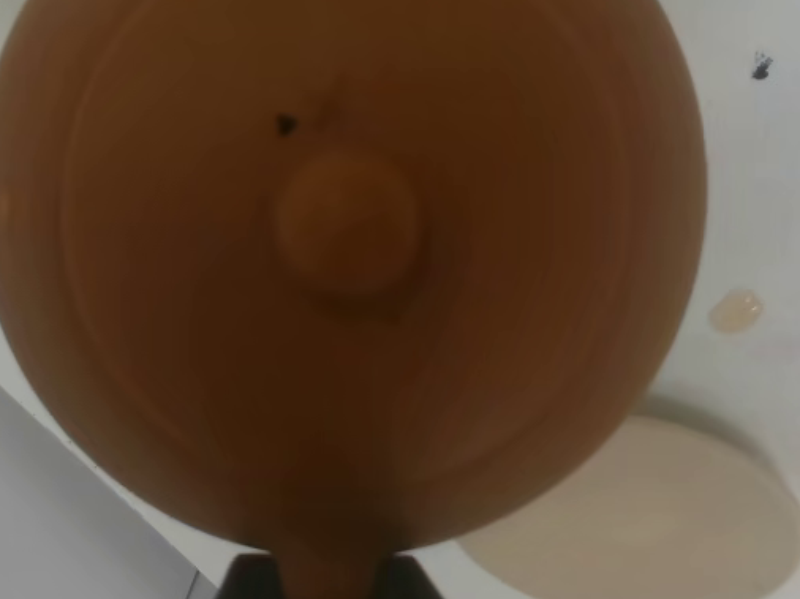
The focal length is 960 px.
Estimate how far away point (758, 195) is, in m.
0.204
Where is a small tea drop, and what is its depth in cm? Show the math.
Pixel: (740, 307)
Edges: (717, 331), (754, 294)
Size in the image = √((754 − 717)² + (331 − 294)²) = 52 px
Physical size ≈ 1.2 cm
Distance = focal length × physical size / size in the image = 960 × 1.2 / 52 = 22.2 cm
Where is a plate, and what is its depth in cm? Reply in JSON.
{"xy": [655, 522], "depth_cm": 27.0}
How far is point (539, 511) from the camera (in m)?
0.278
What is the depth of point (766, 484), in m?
0.252
